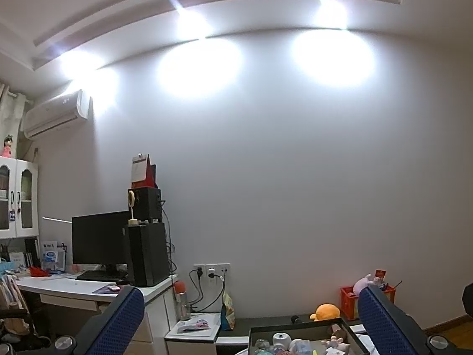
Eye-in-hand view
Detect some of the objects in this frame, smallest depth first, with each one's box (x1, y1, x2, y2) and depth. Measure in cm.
- orange plush toy: [310, 304, 340, 321], 135.8 cm
- black computer tower: [125, 222, 170, 287], 140.1 cm
- red plastic basket: [340, 286, 396, 321], 143.2 cm
- black speaker: [131, 187, 162, 222], 144.6 cm
- black keyboard: [76, 270, 127, 282], 155.6 cm
- black computer monitor: [72, 211, 129, 277], 158.3 cm
- white air conditioner: [22, 90, 93, 139], 166.5 cm

